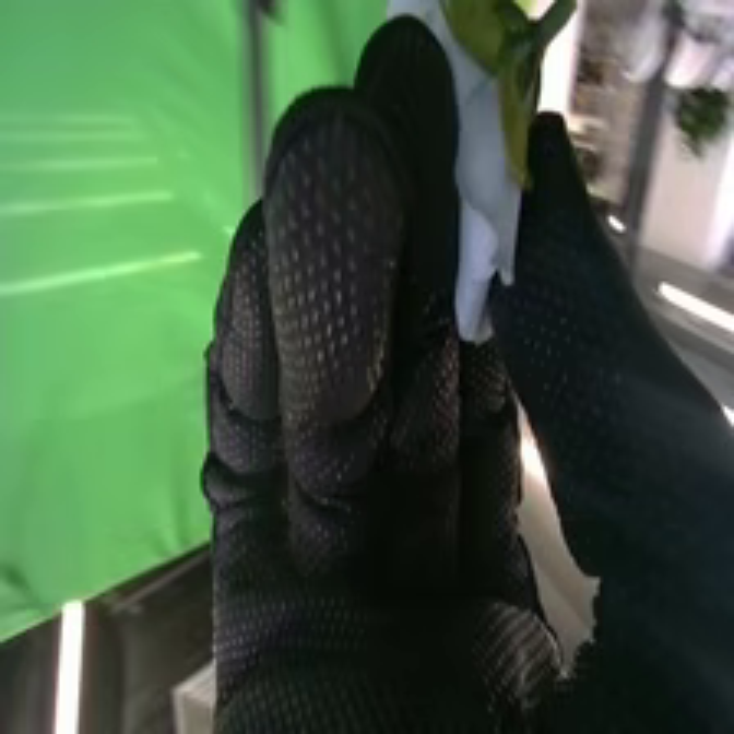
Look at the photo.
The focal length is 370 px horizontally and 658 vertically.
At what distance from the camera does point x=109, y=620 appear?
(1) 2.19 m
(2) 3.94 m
1
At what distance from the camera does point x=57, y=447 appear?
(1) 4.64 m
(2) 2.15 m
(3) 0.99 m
3
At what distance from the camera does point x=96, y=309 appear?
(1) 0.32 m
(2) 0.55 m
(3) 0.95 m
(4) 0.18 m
3
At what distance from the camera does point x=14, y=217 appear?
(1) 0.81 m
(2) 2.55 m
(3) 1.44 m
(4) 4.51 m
1
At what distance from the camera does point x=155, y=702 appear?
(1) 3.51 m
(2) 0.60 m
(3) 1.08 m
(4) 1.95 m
4
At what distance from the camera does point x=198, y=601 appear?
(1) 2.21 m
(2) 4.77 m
1
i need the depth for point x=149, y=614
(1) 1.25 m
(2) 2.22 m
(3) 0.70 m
2
